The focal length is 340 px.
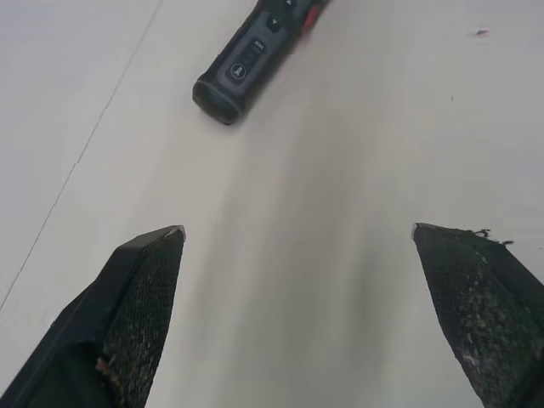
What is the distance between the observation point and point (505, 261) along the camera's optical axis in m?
0.07

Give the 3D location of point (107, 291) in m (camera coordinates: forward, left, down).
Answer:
(0.064, 0.031, 0.016)

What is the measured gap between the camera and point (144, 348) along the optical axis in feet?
0.23

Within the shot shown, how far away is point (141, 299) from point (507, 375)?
0.240 feet

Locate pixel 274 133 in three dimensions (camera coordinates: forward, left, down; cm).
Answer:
(20.6, -0.2, -4.4)

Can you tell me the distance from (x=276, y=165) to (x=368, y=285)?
3.34 inches

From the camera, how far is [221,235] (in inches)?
7.66

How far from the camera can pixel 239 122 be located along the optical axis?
0.21 m

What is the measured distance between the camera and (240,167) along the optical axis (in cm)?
20.4

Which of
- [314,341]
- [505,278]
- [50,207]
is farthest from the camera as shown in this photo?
[50,207]

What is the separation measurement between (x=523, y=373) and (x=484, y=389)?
1.3 cm

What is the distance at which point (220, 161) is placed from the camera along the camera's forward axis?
0.684 ft

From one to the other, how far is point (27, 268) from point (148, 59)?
6.62 inches

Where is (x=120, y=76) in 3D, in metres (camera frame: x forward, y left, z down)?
(0.246, 0.112, -0.096)

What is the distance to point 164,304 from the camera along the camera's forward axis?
0.08 meters

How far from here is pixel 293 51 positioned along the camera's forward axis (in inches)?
8.60

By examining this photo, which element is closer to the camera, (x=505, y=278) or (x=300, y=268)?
(x=505, y=278)

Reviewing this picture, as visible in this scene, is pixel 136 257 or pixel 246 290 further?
pixel 246 290

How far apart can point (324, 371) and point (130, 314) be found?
0.12 m

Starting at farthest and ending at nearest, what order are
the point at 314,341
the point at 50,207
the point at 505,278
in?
the point at 50,207 → the point at 314,341 → the point at 505,278

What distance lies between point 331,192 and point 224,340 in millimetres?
98

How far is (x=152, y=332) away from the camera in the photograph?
0.07 meters

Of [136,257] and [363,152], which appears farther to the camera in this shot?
[363,152]
